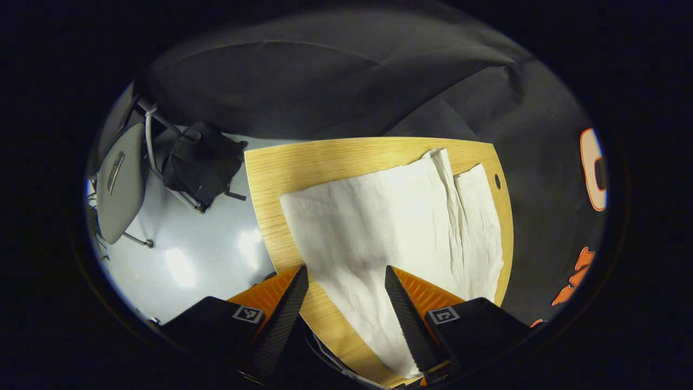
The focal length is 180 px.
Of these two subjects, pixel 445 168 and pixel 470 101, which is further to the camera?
pixel 470 101

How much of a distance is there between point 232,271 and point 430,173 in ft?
3.01

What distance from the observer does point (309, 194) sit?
0.530ft

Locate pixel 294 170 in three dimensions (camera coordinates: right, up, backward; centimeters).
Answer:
(-5.1, 3.1, -16.1)

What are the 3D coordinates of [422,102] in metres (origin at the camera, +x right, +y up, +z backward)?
(0.260, 0.375, -0.464)

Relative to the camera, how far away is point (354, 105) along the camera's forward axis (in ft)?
1.68

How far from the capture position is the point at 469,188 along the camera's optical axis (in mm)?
280

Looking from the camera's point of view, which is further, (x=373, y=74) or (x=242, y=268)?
(x=242, y=268)

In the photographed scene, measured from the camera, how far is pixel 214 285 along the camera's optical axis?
23.03 inches

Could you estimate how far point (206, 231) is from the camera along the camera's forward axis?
2.070 ft

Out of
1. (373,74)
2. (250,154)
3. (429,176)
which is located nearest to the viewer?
(250,154)

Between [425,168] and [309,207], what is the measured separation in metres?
0.18

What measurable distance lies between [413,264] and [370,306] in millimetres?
81

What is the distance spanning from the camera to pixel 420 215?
0.21m

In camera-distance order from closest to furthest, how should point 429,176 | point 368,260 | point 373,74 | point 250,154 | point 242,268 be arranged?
point 250,154
point 368,260
point 429,176
point 373,74
point 242,268

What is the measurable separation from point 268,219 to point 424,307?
14.5cm

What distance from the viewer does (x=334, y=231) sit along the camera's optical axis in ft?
0.53

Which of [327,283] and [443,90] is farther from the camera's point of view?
[443,90]

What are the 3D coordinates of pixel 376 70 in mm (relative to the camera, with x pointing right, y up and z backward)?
(80, 397, -342)

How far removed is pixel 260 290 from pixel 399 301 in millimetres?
97

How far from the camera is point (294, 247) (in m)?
0.15

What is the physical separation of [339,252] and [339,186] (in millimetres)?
76

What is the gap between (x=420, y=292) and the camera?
0.10m
